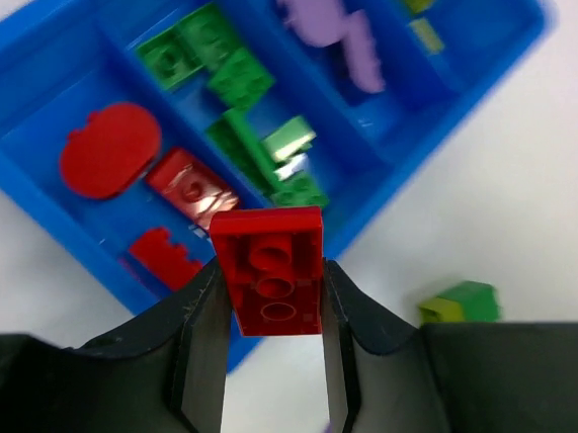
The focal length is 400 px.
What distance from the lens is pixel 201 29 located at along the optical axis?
0.271m

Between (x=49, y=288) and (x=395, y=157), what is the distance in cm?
24.4

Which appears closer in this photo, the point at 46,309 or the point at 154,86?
the point at 154,86

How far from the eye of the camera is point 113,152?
9.29 inches

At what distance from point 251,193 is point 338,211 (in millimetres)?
59

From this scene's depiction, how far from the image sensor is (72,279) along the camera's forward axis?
26.0 cm

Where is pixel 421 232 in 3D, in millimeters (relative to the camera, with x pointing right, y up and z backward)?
(116, -14, -344)

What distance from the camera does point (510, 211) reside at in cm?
37.6

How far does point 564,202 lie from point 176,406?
44.7cm

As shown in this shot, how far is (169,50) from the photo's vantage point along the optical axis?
26.0 centimetres

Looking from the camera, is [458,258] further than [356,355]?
Yes

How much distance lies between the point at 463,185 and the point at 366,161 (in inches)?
5.06

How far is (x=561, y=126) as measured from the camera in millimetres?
400

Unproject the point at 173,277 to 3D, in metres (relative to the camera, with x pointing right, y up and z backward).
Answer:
(-0.072, -0.038, -0.247)

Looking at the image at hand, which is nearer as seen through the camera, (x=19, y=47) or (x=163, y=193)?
(x=19, y=47)

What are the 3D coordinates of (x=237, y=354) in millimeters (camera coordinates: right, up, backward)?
(-27, -73, -210)

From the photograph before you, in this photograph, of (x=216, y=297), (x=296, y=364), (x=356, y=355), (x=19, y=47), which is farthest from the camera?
(x=296, y=364)

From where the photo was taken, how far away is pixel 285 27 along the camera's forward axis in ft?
0.936

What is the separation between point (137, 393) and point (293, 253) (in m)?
0.073

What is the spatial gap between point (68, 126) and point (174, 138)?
0.067m

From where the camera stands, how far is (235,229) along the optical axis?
113 millimetres

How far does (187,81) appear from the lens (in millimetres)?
271

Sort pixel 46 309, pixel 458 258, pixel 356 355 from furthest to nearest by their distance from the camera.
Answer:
pixel 458 258, pixel 46 309, pixel 356 355
